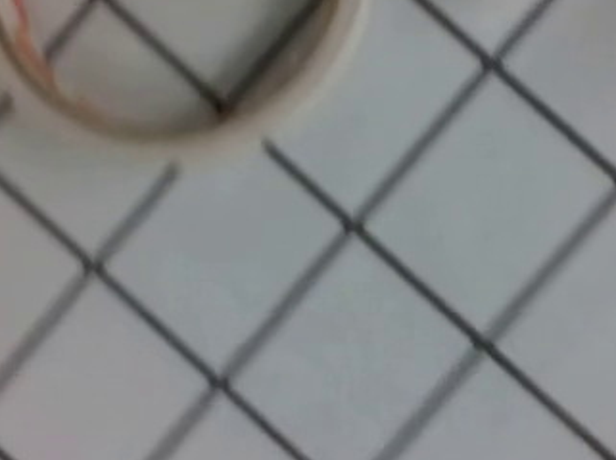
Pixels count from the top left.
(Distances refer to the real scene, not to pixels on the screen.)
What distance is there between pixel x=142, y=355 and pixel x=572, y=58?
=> approximately 118 mm
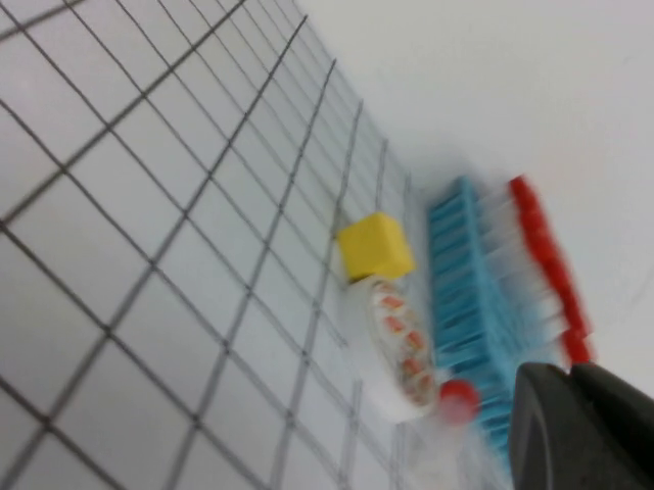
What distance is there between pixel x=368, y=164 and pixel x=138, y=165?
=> approximately 320 mm
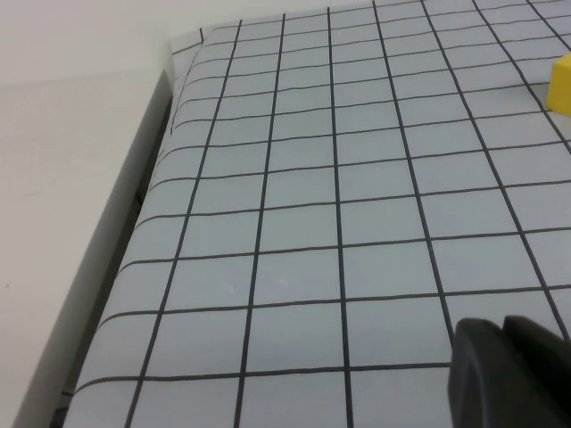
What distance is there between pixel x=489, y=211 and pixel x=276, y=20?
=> approximately 361 mm
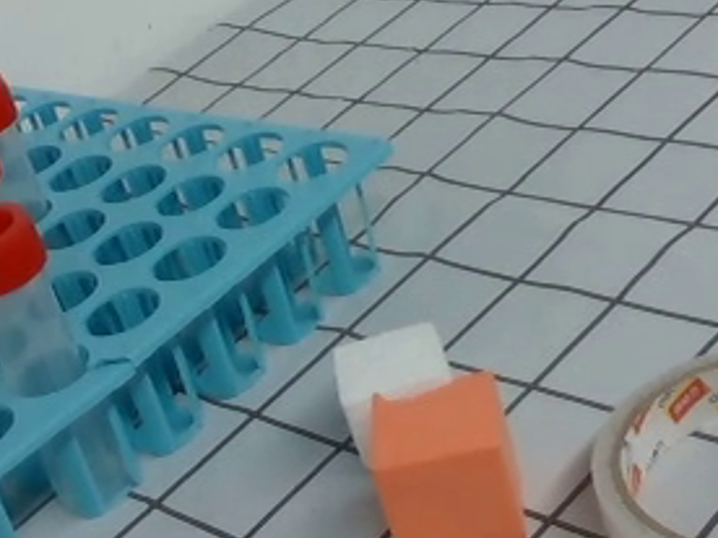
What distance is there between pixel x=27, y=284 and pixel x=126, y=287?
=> approximately 56 mm
